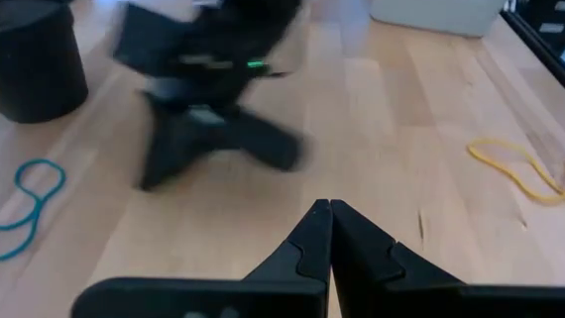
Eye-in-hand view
greater camera distance (the spot at pixel (x=377, y=58), the spot at pixel (x=299, y=247)) = The spot at pixel (x=377, y=58).
closer to camera (the spot at pixel (x=46, y=194) vs the spot at pixel (x=315, y=224)) = The spot at pixel (x=315, y=224).
the spot at pixel (x=390, y=33) range from camera = 47.6 centimeters.
shallower of the spot at pixel (x=381, y=49) and the spot at pixel (x=121, y=160) = The spot at pixel (x=121, y=160).
